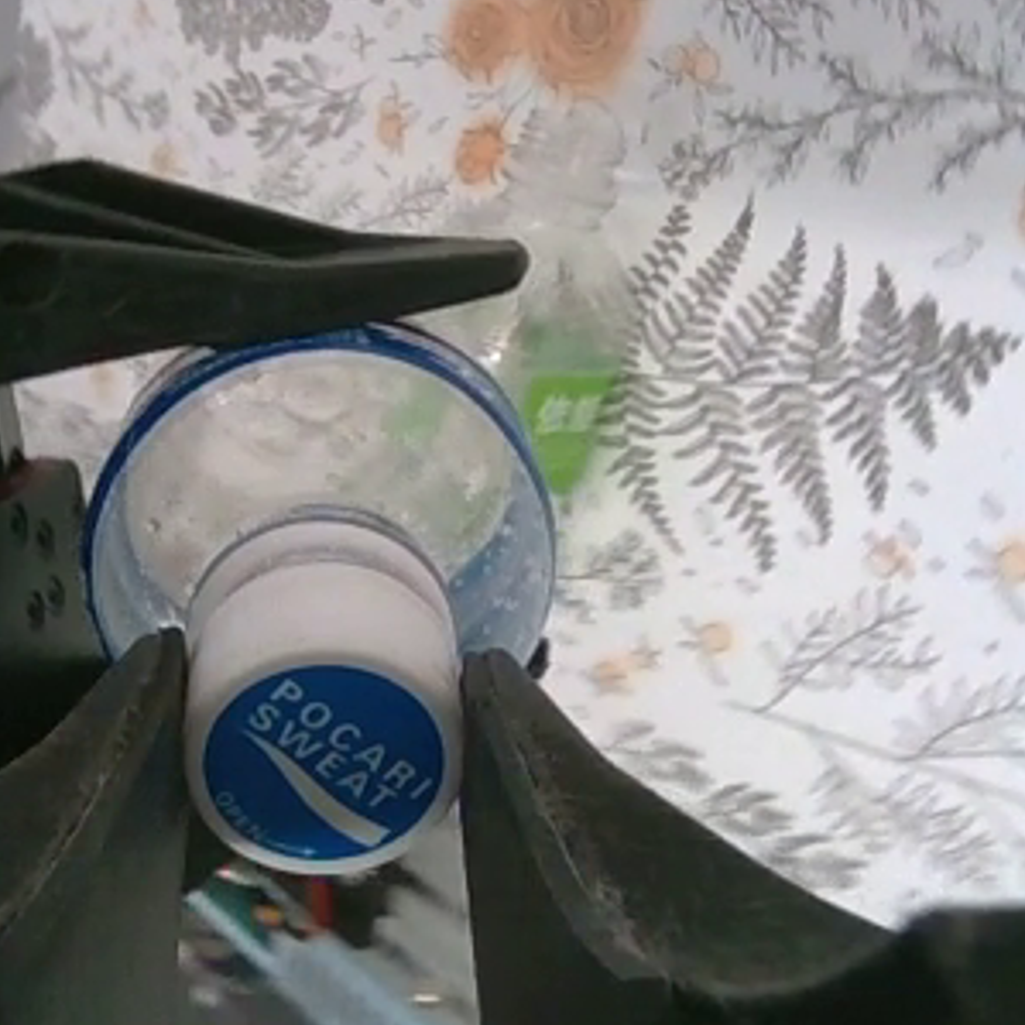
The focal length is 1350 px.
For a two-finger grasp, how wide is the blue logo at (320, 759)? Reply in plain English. Side to side, the width of the blue logo at (320, 759) is about 0.023 m.
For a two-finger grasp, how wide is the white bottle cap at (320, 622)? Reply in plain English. Side to side, the width of the white bottle cap at (320, 622) is about 0.026 m.
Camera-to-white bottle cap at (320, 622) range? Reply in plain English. The z-distance from the camera to the white bottle cap at (320, 622) is 0.131 m.
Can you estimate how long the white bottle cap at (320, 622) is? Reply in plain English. The estimated length of the white bottle cap at (320, 622) is 0.038 m.
